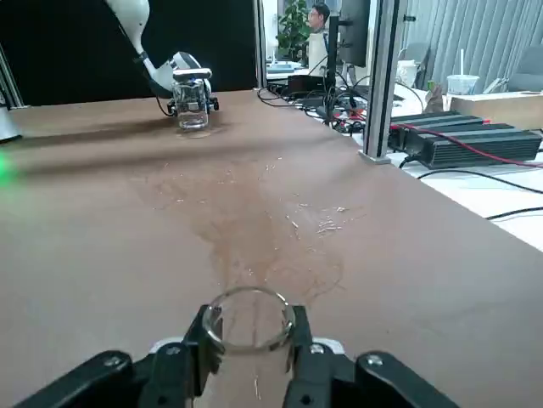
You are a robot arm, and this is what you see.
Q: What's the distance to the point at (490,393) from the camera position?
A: around 10.0 inches
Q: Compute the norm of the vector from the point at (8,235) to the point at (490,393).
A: around 24.6 inches
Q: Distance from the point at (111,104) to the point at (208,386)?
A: around 61.5 inches
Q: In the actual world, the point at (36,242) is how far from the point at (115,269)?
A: around 6.3 inches
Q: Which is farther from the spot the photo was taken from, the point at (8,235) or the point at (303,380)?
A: the point at (8,235)
